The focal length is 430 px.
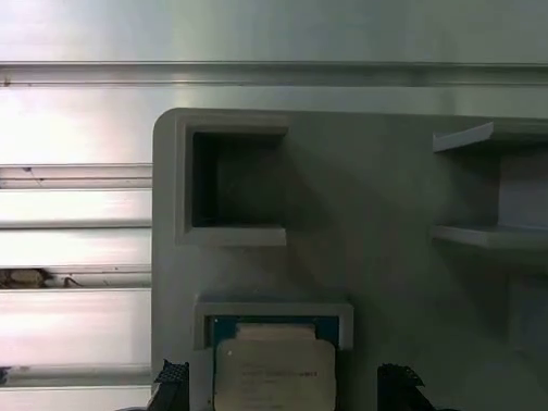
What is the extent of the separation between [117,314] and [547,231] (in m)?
0.16

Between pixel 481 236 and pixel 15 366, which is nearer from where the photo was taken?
pixel 481 236

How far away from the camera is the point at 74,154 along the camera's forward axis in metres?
0.17

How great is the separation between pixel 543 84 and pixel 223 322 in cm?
15.9

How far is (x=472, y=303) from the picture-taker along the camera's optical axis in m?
0.17

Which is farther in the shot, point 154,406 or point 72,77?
point 72,77

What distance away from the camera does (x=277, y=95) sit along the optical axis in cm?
17.0

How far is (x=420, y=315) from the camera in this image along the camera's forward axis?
0.561 feet

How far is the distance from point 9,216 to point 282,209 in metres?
0.11

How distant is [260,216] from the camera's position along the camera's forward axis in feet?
0.54

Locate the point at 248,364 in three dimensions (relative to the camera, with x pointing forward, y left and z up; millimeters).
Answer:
(152, 9, -56)

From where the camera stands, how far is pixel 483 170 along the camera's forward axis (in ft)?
0.56

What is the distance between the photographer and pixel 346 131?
0.545 ft

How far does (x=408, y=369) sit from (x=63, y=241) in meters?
0.14

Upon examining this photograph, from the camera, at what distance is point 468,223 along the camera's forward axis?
17.1cm

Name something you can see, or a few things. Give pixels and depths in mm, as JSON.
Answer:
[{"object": "cpu", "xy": [273, 387], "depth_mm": 152}]

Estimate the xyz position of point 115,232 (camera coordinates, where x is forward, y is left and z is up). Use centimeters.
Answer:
(16.8, 6.3, -1.1)
